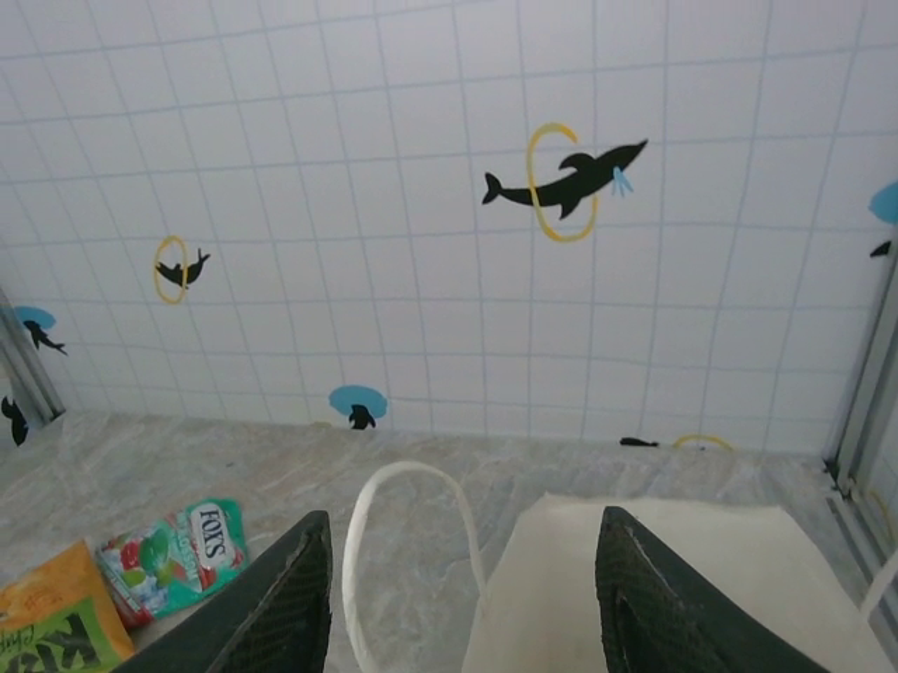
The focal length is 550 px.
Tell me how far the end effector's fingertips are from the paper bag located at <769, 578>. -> 239 mm
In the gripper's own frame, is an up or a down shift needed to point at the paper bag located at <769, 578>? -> down
